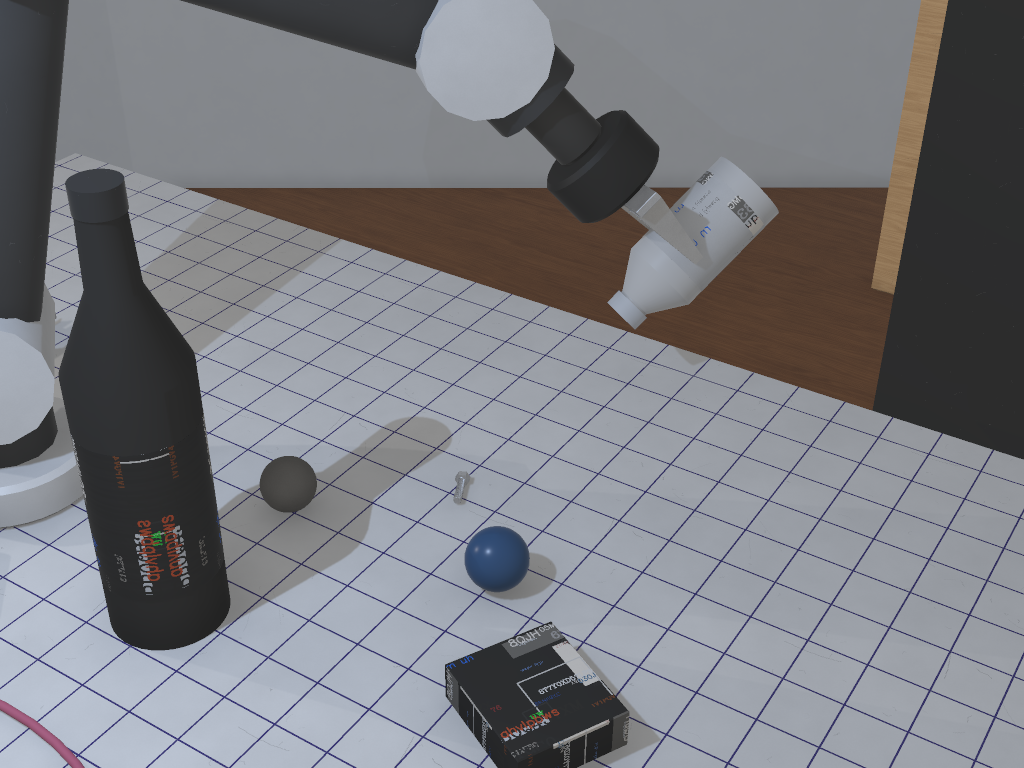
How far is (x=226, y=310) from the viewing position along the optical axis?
119.4cm

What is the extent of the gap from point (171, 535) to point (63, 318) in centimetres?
44.8

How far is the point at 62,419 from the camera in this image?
99.4 centimetres

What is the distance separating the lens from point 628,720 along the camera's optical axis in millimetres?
774

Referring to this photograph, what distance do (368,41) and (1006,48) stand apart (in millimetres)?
1319

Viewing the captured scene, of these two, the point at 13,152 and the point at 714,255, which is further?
the point at 714,255

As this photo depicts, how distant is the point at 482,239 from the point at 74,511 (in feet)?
6.631

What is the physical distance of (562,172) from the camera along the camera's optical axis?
0.999m

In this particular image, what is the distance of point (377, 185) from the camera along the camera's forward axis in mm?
3133

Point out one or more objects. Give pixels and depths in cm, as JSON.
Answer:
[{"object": "bolt", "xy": [460, 486], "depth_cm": 97.5}, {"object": "box", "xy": [536, 702], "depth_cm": 77.5}]

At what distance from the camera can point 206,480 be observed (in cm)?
81.2

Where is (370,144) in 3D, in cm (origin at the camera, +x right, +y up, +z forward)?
(-32.0, 54.1, 307.7)

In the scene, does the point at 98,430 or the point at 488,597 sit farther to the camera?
the point at 488,597

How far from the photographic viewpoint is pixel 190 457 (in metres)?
0.789

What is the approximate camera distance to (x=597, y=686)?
786 millimetres

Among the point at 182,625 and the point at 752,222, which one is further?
the point at 752,222

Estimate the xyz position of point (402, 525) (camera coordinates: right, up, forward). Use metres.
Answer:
(-0.076, -0.099, 0.950)

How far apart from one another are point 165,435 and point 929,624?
0.489 meters
